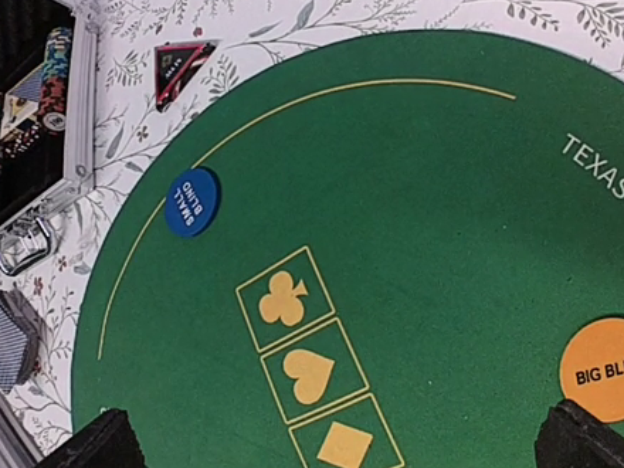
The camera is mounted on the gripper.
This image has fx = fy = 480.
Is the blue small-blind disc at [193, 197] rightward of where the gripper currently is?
No

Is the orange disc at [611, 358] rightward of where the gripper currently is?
Yes

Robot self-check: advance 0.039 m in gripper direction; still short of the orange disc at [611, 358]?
Yes

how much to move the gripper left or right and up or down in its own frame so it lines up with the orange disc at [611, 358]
Right by 126 mm, down by 60 mm

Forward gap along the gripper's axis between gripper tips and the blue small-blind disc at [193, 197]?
226 mm

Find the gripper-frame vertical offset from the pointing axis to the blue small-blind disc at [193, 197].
Down by 53 mm

